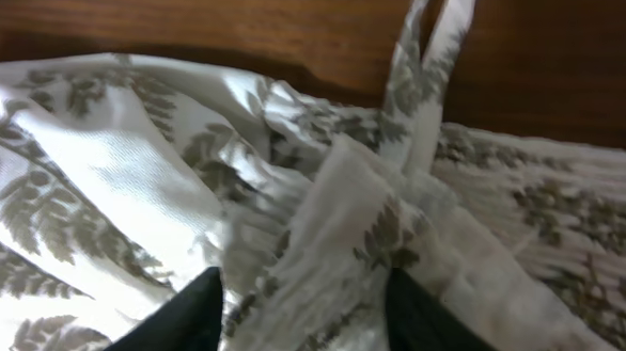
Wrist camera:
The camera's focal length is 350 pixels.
- the thin strap located at (436, 42) distance from viewpoint (inches): 5
- the spot at pixel (265, 24) distance from viewpoint (inches): 6
- the spot at pixel (378, 25) distance from viewpoint (inches): 5
